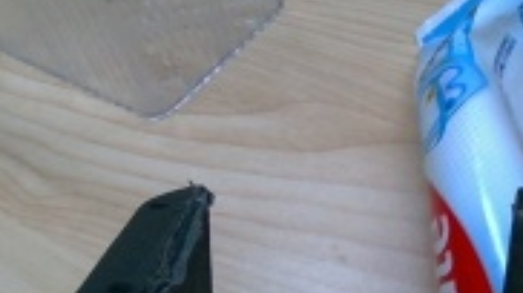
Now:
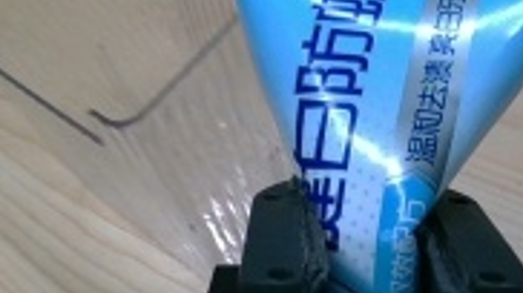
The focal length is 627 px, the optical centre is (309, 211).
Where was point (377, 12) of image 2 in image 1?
out of view
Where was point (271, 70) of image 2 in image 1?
moved
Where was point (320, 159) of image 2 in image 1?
moved
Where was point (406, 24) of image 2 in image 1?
out of view
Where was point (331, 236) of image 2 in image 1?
moved
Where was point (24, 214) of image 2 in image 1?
out of view
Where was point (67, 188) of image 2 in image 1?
out of view
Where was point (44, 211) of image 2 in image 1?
out of view
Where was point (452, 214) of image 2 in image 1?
on the gripper
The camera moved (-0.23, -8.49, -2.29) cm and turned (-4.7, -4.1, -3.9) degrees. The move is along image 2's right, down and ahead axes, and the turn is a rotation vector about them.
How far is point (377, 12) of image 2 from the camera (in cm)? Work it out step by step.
Same point in image 1: out of view, so can't triangulate
Estimated depth ≈ 8.4 cm
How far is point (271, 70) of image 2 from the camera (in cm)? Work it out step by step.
Same point in image 1: it moved, so can't triangulate
Estimated depth ≈ 9.0 cm
